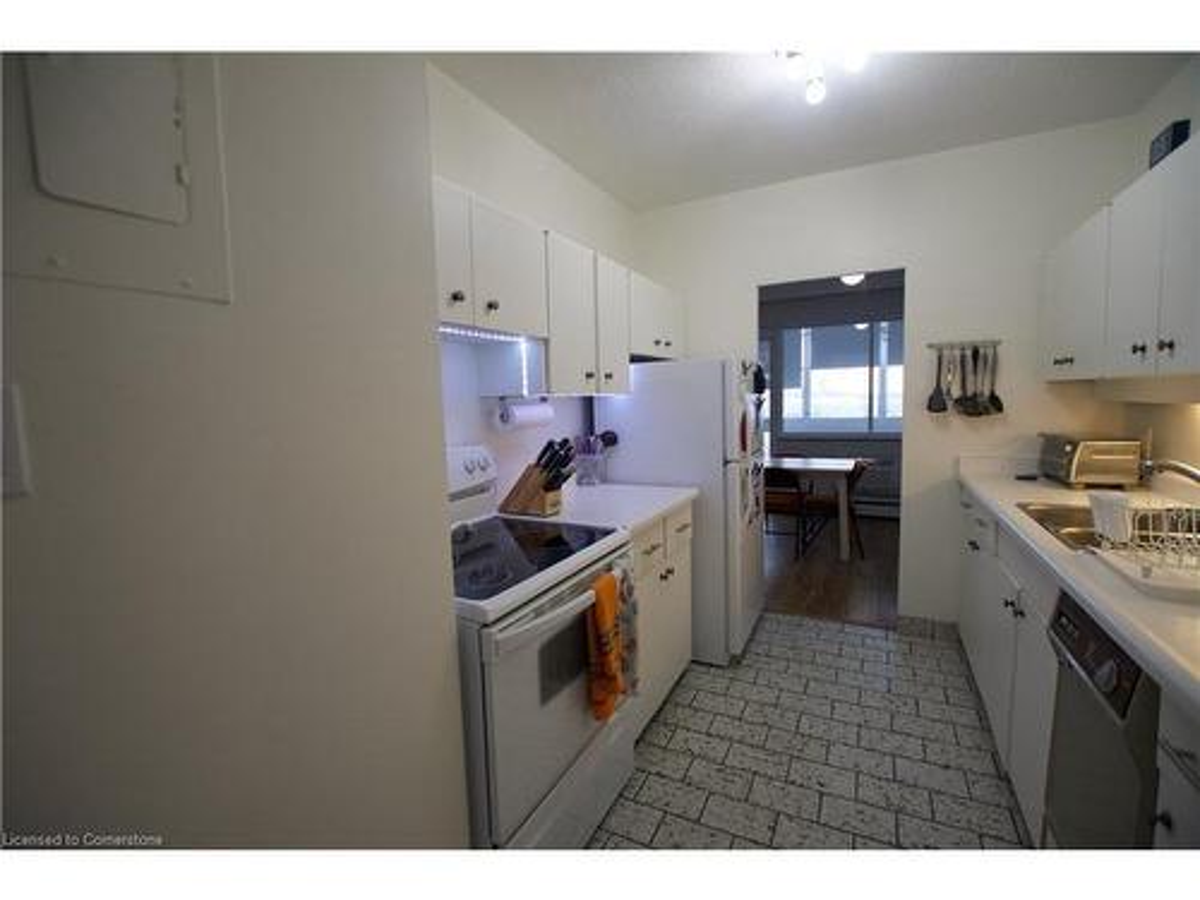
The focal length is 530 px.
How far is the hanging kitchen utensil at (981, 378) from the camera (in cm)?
262.9
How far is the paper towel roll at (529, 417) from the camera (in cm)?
228.1
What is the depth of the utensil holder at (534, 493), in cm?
211.7
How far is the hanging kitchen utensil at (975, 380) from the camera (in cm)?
263.5
